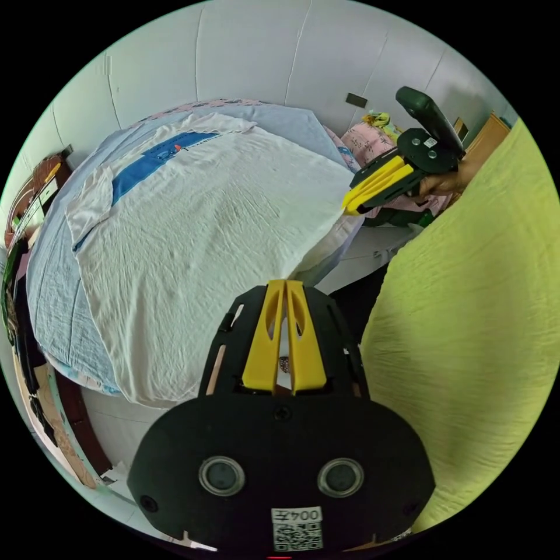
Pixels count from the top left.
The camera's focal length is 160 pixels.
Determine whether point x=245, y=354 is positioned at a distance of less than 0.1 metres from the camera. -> Yes
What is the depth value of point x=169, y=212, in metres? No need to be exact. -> 0.22 metres
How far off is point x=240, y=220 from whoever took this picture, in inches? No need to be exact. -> 9 inches
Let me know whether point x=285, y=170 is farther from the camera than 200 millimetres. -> Yes
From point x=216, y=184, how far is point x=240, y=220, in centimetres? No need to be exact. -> 10 centimetres
